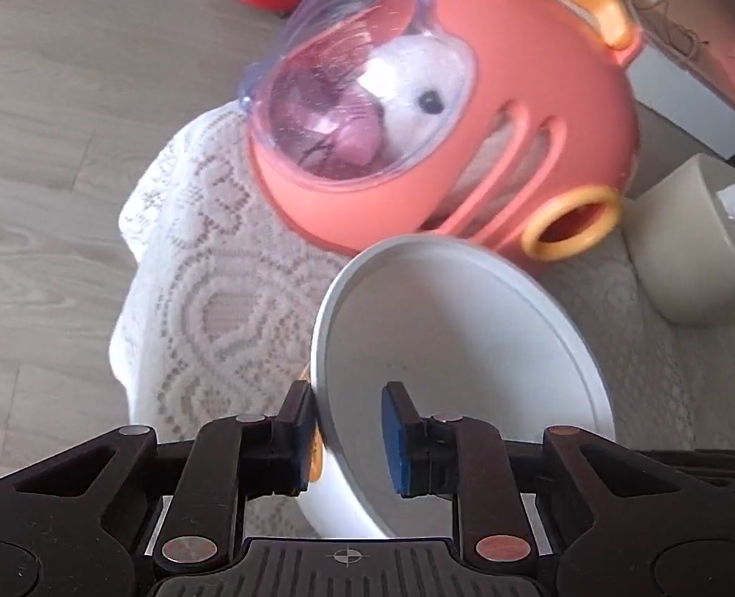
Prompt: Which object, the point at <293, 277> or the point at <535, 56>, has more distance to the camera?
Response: the point at <293, 277>

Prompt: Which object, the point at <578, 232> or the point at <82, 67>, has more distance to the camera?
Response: the point at <82, 67>

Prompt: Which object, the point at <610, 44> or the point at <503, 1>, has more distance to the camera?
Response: the point at <610, 44>

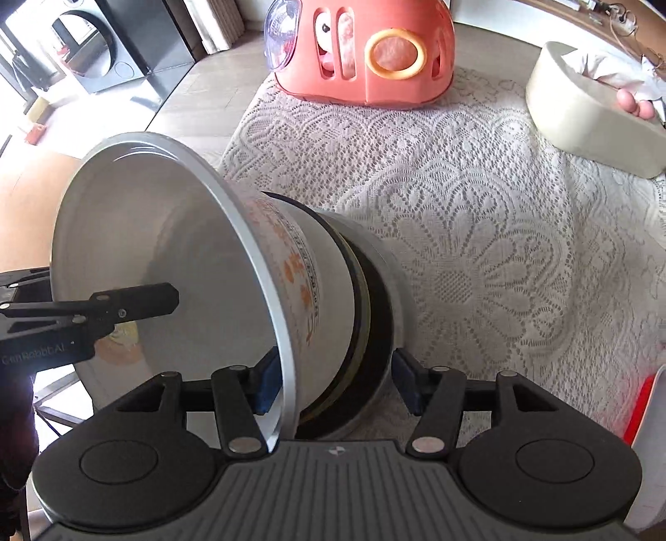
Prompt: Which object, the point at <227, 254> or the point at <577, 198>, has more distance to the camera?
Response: the point at <577, 198>

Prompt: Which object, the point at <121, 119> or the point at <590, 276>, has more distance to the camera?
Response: the point at <121, 119>

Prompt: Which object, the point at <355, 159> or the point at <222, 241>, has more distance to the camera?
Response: the point at <355, 159>

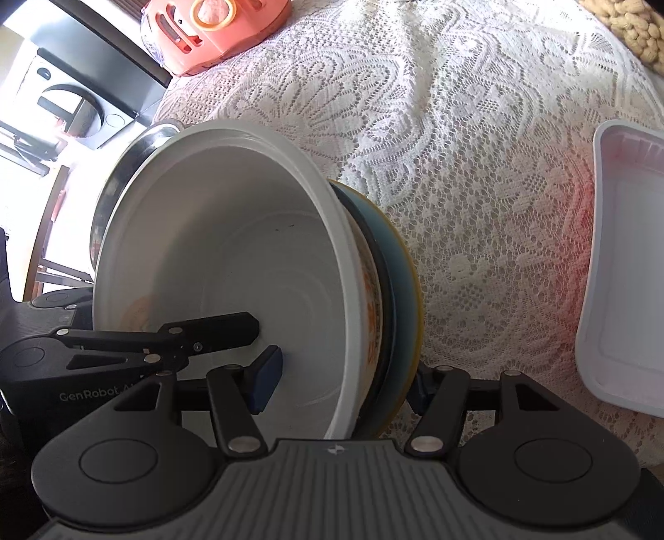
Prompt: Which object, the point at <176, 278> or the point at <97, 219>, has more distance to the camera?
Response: the point at <97, 219>

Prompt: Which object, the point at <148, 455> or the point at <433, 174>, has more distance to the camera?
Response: the point at <433, 174>

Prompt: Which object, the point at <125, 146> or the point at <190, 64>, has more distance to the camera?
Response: the point at <125, 146>

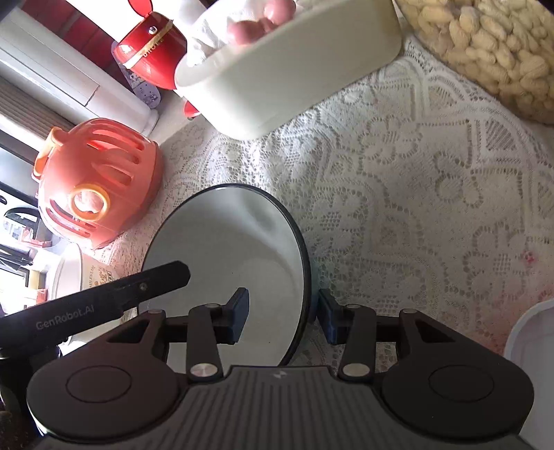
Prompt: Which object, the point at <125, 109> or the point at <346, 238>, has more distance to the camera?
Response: the point at <125, 109>

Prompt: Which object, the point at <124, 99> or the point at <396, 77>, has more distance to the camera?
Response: the point at <124, 99>

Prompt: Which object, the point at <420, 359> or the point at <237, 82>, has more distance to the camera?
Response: the point at <237, 82>

